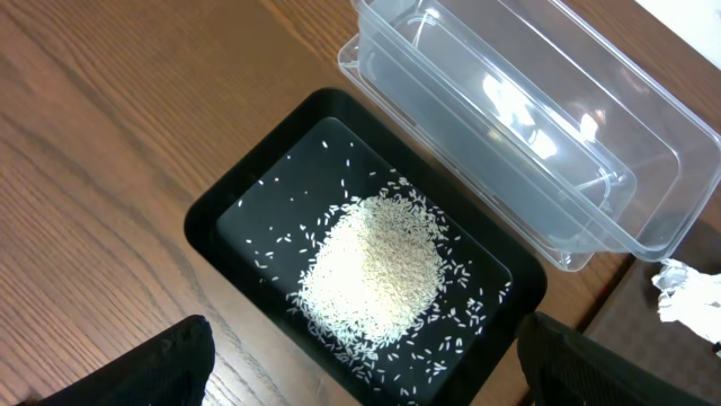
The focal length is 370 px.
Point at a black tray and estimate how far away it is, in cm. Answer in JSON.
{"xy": [284, 203], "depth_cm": 34.1}
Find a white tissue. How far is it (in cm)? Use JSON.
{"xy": [690, 299], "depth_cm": 34.0}
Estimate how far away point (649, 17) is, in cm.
45.6
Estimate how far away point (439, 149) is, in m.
0.37
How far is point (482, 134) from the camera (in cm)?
29.6
